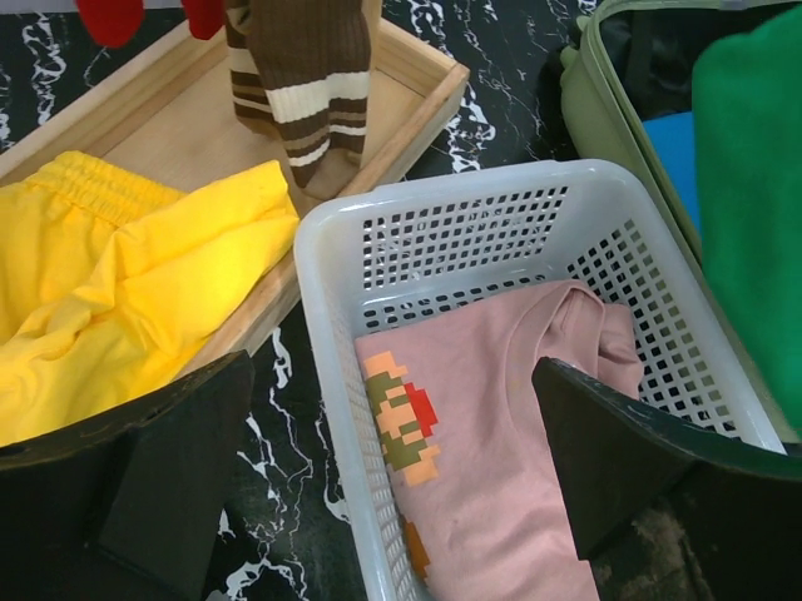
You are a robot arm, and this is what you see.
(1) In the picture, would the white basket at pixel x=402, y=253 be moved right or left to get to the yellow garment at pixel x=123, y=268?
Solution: Left.
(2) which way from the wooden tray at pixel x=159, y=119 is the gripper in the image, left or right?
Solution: Right.
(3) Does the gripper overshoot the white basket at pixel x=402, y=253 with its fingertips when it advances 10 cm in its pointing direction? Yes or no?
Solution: No.
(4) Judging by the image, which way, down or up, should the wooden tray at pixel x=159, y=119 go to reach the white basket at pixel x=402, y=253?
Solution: Down.
